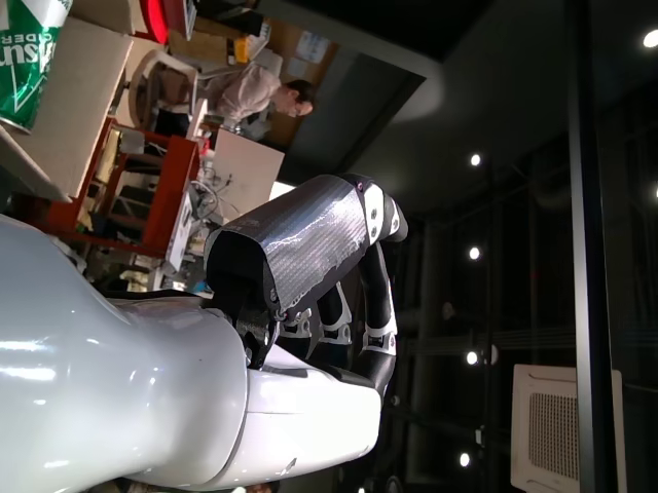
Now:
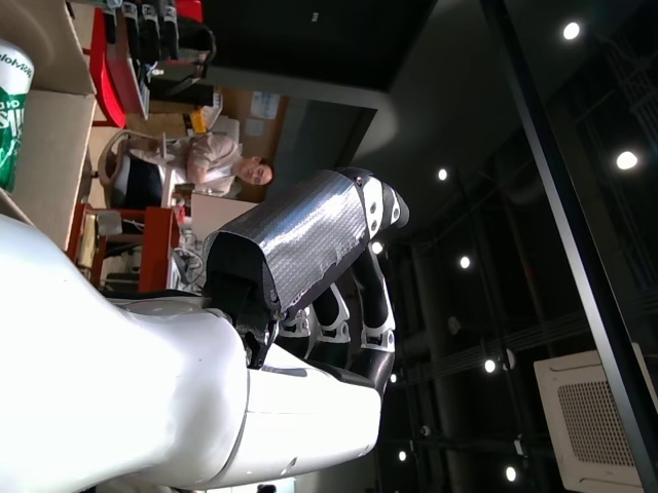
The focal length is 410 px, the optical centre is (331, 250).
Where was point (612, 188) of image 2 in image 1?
[643, 216]
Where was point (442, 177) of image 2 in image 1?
[474, 162]
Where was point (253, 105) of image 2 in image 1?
[300, 44]
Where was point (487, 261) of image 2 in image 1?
[497, 256]
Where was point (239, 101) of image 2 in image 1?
[287, 37]
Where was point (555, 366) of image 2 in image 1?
[534, 373]
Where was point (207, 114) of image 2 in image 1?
[251, 44]
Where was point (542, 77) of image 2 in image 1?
[606, 82]
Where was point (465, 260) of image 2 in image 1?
[475, 251]
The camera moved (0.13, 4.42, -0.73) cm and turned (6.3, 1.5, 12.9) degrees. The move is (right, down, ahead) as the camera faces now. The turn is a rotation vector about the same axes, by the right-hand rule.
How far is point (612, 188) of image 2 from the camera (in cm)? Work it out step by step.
Same point in image 1: (643, 216)
Lens distortion: small
Without the rotation = (643, 216) rotated by (-6.3, -1.5, -12.9) degrees = (613, 196)
Shift in y = 196 - 188 = 8 px, too small to triangulate
Depth ≈ 301.4 cm
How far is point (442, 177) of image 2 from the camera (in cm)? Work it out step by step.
Same point in image 1: (474, 162)
Lens distortion: small
Without the rotation = (474, 162) rotated by (-6.3, -1.5, -12.9) degrees = (442, 181)
Shift in y = 181 - 177 = 4 px, too small to triangulate
Depth ≈ 469.3 cm
